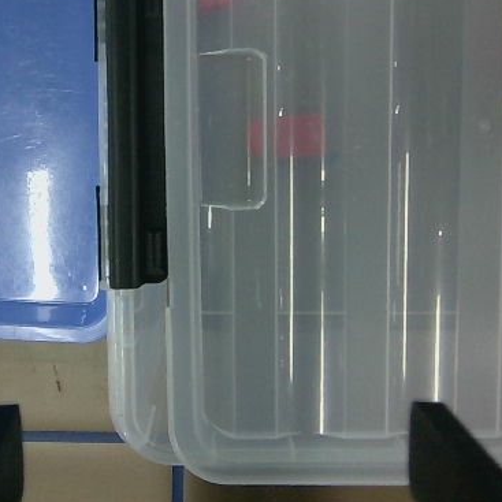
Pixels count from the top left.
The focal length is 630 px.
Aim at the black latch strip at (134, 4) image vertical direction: up
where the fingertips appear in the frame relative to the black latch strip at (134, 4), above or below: below
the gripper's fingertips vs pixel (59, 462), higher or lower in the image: higher
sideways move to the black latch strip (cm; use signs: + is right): -3.1
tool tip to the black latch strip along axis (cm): 18.3
